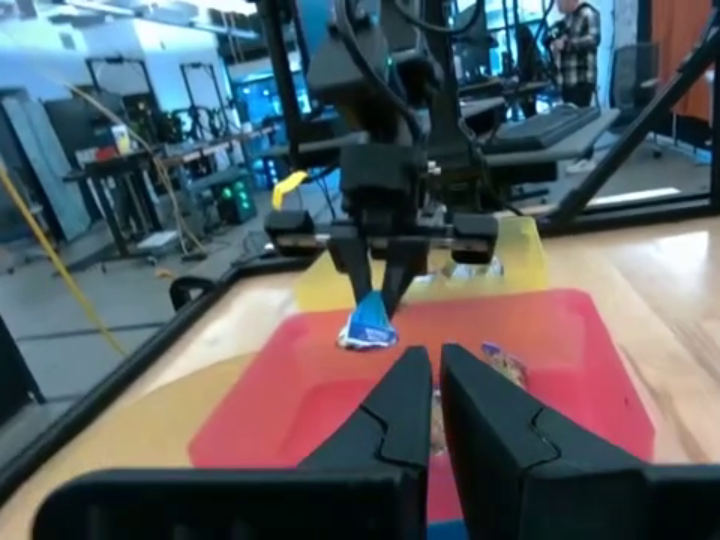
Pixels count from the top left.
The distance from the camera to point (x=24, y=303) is 12.7 ft.
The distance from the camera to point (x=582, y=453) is 0.2 ft.
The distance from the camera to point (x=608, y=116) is 4.0 ft.
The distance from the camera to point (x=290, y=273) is 2.5 ft.
